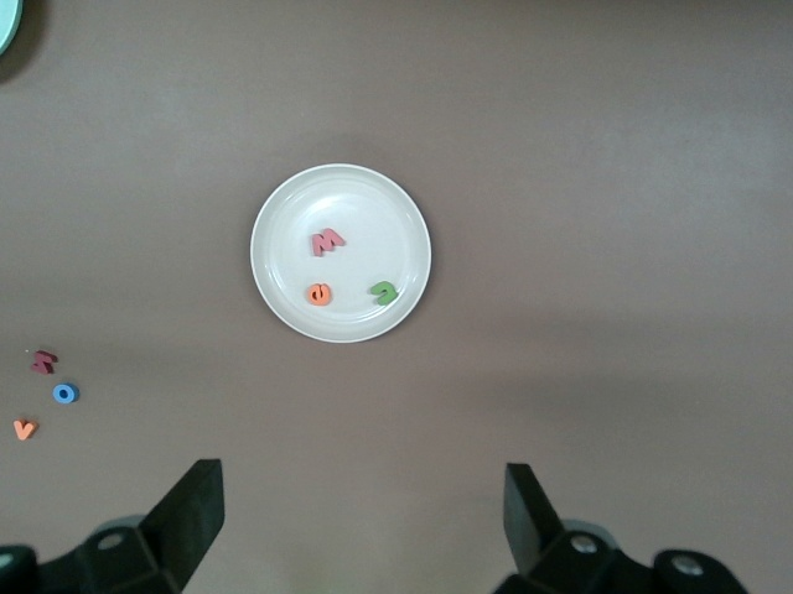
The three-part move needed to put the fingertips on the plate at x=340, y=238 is 5.3 centimeters to the left, 8.4 centimeters up and 39.3 centimeters forward.
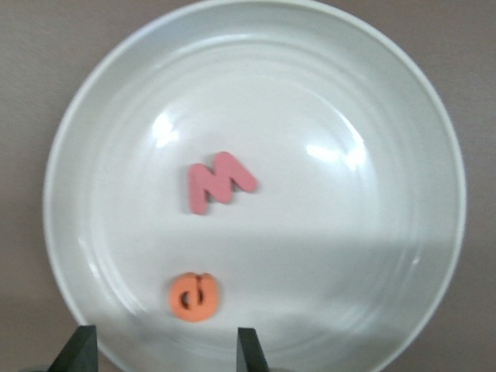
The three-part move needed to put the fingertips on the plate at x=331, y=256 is 8.4 centimeters to the right, 2.9 centimeters up and 4.1 centimeters forward.
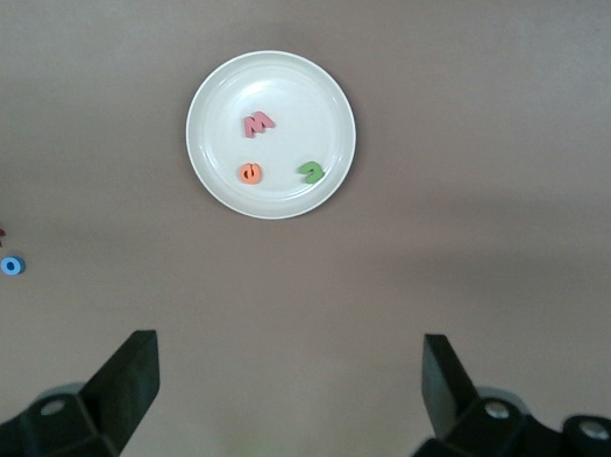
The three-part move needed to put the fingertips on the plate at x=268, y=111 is 5.3 centimeters to the left, 9.8 centimeters up and 39.2 centimeters forward.
